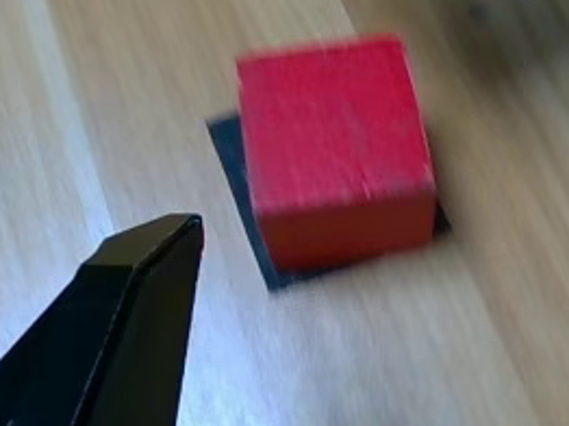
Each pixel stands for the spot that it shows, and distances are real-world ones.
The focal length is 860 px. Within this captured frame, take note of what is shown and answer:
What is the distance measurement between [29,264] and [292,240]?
0.074 m

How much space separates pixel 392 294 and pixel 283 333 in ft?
0.098

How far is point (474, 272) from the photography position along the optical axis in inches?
8.74

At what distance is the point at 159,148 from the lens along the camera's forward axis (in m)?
0.244

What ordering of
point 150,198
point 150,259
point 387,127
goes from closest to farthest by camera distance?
point 150,259, point 387,127, point 150,198

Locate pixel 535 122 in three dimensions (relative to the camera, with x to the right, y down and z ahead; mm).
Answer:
(72, -26, 238)

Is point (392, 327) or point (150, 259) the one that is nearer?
point (150, 259)

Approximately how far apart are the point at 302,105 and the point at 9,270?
92mm

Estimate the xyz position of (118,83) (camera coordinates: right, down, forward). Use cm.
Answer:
(-4.8, -3.8, 25.5)

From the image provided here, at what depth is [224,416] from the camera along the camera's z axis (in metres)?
0.213

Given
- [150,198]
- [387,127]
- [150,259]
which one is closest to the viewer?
[150,259]

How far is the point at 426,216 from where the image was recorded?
206mm

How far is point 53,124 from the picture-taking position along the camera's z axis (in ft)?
0.822

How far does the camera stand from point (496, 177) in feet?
0.764

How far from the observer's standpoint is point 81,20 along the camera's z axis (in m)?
0.265

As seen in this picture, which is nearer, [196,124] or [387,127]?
[387,127]

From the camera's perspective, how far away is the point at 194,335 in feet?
0.729

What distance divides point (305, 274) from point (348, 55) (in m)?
0.059

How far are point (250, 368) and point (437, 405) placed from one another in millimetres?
48

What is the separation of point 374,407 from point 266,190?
0.062 meters

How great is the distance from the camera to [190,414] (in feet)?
0.703

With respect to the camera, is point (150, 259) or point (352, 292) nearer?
point (150, 259)

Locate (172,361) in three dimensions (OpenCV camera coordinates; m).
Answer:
(-0.014, 0.019, 0.113)
